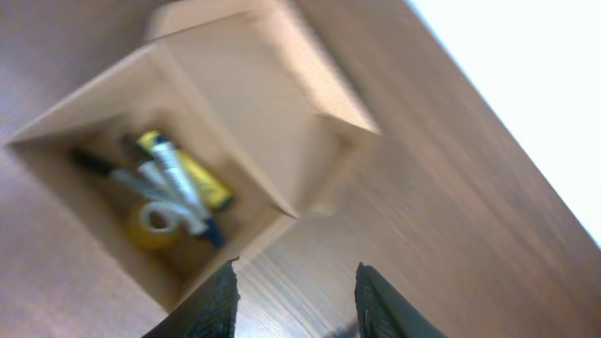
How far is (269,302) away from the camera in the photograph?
14.72 inches

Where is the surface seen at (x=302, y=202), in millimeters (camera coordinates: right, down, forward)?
(5, 32, 288)

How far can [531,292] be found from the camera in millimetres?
476

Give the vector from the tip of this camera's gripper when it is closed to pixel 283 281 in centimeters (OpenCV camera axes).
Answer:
(-1.8, 10.6, 28.4)

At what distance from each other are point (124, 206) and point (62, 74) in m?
0.154

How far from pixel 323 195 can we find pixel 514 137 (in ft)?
1.222

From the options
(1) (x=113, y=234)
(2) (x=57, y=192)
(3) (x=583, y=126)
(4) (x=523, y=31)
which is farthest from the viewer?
(3) (x=583, y=126)

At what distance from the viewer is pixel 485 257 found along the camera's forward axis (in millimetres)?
454

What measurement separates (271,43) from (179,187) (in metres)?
0.188

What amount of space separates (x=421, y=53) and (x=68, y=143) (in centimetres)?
44.6

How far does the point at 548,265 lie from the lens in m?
0.485

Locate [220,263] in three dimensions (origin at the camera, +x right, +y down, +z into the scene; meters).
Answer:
(-0.076, 0.094, 0.299)

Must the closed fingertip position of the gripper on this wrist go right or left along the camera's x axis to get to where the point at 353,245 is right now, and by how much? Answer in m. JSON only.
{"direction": "right", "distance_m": 0.074}

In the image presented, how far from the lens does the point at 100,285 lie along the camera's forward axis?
12.95 inches

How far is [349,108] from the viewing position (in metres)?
0.343

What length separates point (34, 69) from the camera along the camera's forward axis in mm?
315

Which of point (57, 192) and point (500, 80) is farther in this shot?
point (500, 80)

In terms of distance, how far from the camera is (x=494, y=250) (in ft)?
1.504

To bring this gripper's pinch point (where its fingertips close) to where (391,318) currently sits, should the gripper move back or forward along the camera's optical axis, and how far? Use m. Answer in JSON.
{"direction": "back", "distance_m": 0.033}

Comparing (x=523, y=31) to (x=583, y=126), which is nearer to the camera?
(x=523, y=31)

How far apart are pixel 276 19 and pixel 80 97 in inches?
7.93

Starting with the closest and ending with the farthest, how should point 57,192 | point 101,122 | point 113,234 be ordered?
point 57,192
point 113,234
point 101,122

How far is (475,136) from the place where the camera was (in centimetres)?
45.2

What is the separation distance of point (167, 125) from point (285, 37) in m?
0.166

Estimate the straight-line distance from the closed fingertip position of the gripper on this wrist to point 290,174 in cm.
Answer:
20.2

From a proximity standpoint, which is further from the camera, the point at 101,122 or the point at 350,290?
the point at 350,290

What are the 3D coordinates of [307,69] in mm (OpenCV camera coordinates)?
(11, -110, 342)
